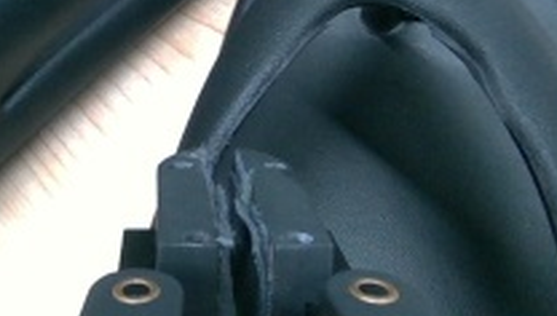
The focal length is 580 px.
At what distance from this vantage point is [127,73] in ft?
0.62

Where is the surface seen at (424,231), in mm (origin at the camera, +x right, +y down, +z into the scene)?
(36, 19, 159)

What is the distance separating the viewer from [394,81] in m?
0.18

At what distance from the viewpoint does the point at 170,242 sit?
0.08 meters

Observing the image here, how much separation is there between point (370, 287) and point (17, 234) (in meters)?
0.13

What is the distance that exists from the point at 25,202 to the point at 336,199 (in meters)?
0.10

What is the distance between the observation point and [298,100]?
0.592 feet

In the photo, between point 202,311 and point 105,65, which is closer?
point 202,311

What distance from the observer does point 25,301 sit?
0.16 meters

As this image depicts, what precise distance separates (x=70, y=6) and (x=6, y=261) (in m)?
0.08

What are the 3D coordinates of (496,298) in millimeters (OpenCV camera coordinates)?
(49, 32, 143)

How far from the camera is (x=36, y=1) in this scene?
0.14m

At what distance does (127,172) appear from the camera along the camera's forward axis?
0.576 ft

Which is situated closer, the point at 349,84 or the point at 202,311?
the point at 202,311

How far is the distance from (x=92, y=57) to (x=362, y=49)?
8.1cm

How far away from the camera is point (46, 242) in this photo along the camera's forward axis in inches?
6.59

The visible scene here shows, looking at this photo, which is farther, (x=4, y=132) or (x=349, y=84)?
(x=349, y=84)

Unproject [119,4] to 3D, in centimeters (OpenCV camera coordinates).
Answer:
(-4.8, -4.6, 17.1)

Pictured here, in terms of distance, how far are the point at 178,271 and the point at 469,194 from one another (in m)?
0.10

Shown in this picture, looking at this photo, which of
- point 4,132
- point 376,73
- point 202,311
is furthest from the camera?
point 376,73

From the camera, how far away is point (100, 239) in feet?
0.55

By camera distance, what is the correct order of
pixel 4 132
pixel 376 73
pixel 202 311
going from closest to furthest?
pixel 202 311
pixel 4 132
pixel 376 73
